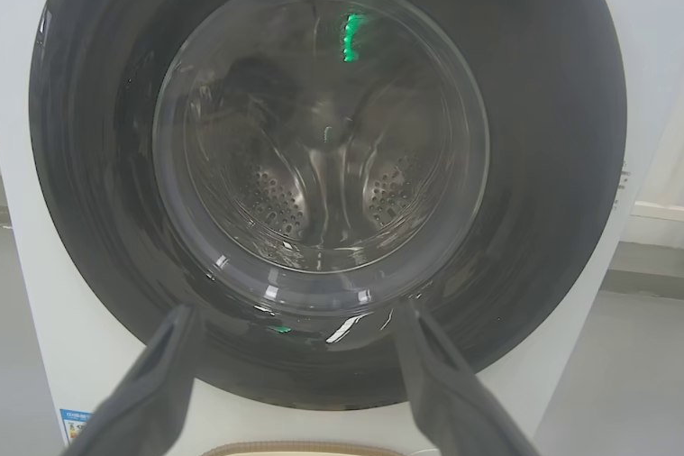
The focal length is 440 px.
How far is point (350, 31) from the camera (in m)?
0.360
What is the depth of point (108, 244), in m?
0.414
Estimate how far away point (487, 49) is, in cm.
33.0
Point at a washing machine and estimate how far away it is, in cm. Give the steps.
Location: (332, 109)
Opposite edges: (8, 198), (630, 198)
Size in pixels = 630 - 8 = 622 px
True size ≈ 59.2 cm
Distance = focal length × true size / size in pixels = 440 × 59.2 / 622 = 41.9 cm
